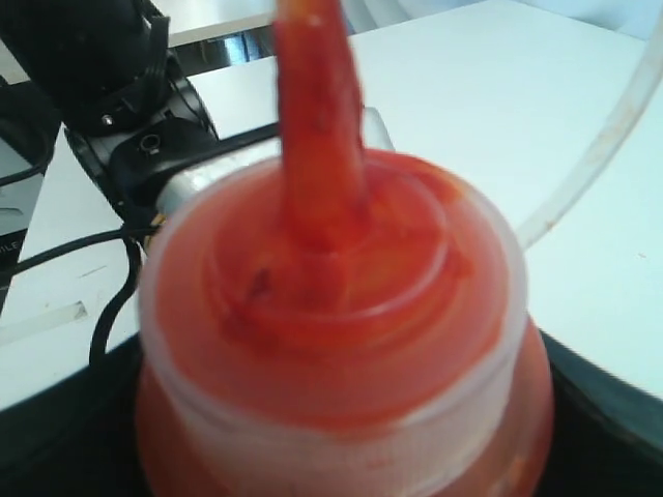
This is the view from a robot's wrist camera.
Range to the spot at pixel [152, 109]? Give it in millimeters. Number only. 233
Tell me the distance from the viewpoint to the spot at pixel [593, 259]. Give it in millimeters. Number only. 348
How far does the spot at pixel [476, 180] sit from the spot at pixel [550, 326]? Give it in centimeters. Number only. 17.3
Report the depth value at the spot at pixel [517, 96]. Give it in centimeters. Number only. 57.5
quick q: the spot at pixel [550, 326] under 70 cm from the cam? yes
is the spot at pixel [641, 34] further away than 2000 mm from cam no
